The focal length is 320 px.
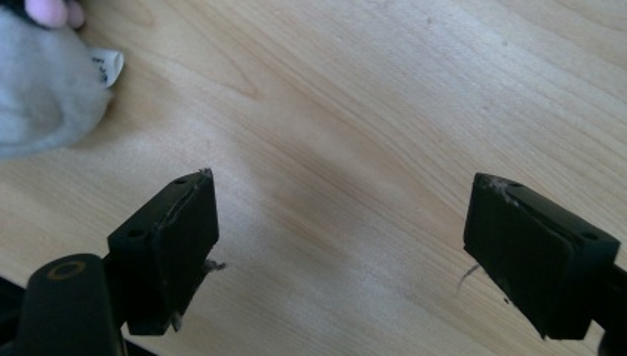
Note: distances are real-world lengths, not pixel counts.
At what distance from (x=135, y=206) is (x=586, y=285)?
15.4 centimetres

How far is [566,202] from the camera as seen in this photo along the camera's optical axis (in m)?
0.147

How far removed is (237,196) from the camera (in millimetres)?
141

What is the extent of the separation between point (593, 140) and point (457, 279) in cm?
8.6

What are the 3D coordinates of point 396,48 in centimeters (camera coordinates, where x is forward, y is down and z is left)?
(13.1, -5.3, -3.4)

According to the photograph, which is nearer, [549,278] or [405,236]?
[549,278]

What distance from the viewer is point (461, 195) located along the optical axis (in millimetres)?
145

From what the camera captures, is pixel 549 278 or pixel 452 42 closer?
pixel 549 278

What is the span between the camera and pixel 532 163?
0.469ft

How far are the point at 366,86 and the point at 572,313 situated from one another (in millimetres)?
100

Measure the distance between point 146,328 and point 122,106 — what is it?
9.9 cm

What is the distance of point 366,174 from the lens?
0.464ft

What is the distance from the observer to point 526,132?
140 millimetres

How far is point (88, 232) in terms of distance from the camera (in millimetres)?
143

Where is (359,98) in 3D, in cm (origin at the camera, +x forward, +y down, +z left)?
(13.5, -3.3, -1.9)

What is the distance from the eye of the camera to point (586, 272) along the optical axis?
0.062 meters

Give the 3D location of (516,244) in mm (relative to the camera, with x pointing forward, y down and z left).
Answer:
(75, 16, -48)

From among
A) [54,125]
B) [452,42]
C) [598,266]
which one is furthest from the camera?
[452,42]

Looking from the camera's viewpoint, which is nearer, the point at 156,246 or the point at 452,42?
the point at 156,246

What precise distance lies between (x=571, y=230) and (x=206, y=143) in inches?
4.87

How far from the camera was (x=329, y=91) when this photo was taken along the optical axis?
134mm

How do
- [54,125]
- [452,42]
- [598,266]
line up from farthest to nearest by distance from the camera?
[452,42]
[54,125]
[598,266]

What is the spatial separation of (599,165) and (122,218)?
215mm
